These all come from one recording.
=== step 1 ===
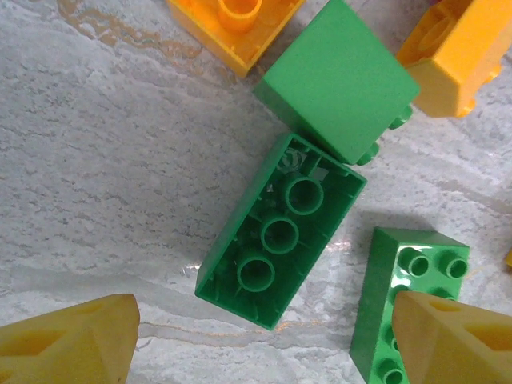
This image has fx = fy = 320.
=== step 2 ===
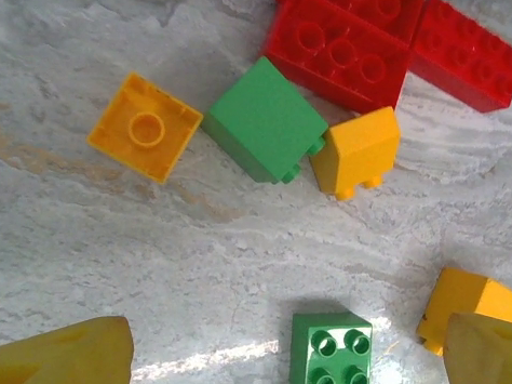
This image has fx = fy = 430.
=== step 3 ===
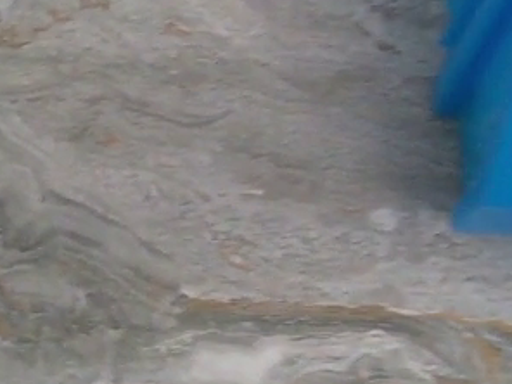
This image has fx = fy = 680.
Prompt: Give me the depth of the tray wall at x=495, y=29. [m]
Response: 0.224

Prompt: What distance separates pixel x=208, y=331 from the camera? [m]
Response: 0.262

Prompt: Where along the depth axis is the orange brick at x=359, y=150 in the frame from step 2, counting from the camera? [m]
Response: 0.173

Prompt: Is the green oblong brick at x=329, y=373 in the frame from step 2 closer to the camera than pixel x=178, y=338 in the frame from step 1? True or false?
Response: false

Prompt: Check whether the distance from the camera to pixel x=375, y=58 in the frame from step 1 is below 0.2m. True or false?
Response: true

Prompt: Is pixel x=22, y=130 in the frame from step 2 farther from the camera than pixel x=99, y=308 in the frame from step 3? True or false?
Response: false

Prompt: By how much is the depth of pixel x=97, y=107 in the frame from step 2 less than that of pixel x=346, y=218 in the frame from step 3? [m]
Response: 0.103

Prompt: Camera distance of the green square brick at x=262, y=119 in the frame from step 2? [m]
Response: 0.162

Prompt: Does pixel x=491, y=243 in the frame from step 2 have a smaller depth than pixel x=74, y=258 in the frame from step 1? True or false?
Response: false

